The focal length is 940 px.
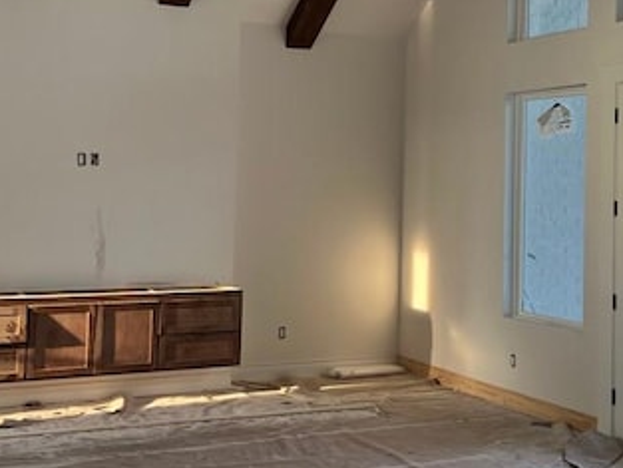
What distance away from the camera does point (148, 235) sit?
6.58m

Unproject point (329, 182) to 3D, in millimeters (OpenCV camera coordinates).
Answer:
(143, -416, 7460)

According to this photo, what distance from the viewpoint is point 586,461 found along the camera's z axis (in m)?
5.21

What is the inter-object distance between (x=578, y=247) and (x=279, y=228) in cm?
235

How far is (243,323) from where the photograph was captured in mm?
7243

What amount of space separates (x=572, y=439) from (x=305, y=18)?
11.5 feet

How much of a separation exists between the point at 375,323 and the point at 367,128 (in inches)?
62.2

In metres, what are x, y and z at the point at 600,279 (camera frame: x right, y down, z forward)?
(1.73, 0.27, 5.68)

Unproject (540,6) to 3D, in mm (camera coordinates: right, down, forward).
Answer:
(1575, -1559, 6336)

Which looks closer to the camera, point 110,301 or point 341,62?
point 110,301

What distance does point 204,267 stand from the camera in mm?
6772

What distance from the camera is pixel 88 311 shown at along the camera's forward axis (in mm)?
6072

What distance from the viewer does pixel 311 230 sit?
742 cm

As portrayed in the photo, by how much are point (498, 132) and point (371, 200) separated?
4.69 feet

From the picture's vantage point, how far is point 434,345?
7326 millimetres

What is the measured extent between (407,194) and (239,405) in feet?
7.60

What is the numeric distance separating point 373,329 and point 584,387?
86.3 inches

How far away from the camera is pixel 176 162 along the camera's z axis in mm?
6651

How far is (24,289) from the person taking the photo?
6173 mm

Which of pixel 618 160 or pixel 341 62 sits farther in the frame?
pixel 341 62

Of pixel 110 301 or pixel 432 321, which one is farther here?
pixel 432 321
